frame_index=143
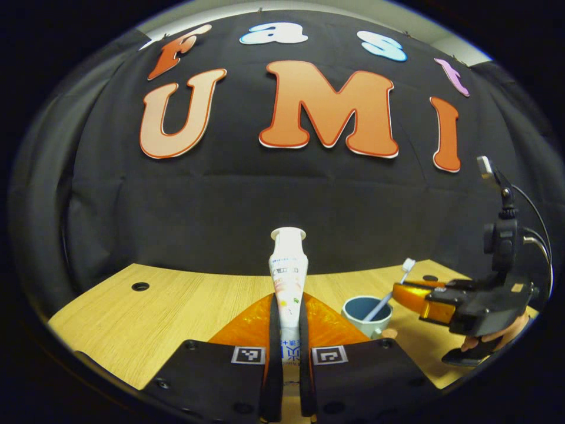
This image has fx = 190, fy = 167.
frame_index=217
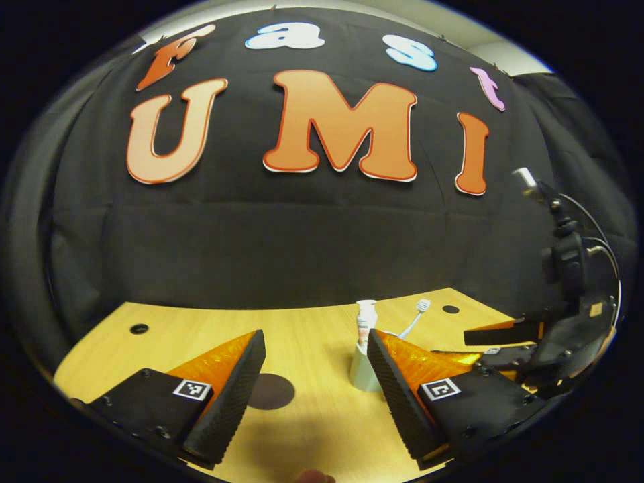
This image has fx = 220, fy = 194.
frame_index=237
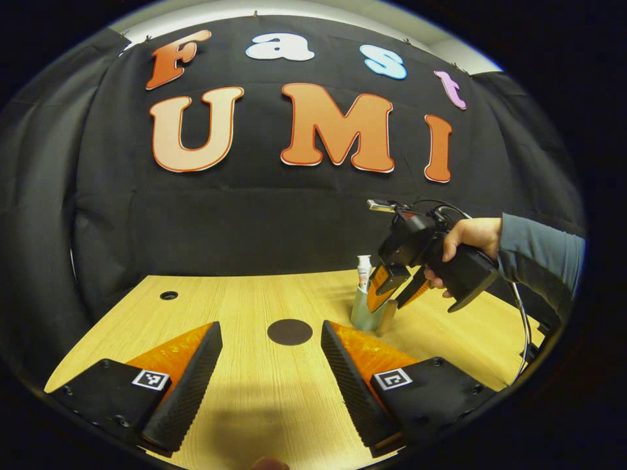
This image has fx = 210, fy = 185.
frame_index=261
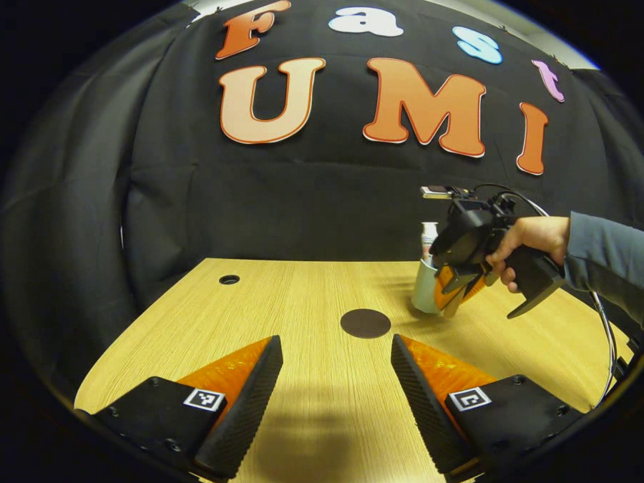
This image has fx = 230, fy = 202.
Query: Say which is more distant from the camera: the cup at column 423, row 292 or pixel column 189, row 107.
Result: pixel column 189, row 107
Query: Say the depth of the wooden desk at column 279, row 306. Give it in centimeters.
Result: 47.0 centimetres
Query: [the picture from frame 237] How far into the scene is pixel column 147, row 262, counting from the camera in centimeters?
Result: 55.5 centimetres
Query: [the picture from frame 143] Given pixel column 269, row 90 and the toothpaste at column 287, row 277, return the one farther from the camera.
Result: pixel column 269, row 90
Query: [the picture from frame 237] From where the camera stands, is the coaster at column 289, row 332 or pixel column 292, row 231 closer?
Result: the coaster at column 289, row 332
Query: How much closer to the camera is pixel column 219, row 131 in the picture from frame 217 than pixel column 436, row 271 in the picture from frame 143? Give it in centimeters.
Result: 7.7 centimetres
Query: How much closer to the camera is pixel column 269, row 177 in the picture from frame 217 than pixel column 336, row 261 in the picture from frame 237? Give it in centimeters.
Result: 27.6 centimetres
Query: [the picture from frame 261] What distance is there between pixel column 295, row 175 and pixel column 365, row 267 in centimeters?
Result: 36.8 centimetres
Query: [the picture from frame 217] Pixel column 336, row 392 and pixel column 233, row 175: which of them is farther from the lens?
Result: pixel column 233, row 175
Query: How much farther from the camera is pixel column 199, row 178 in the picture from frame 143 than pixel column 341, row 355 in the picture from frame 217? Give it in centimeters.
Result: 8.0 centimetres
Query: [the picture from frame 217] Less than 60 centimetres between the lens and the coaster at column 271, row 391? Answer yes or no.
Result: yes
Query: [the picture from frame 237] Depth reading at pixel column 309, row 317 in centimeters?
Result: 47.5 centimetres
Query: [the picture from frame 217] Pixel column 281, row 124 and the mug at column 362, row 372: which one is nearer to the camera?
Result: the mug at column 362, row 372
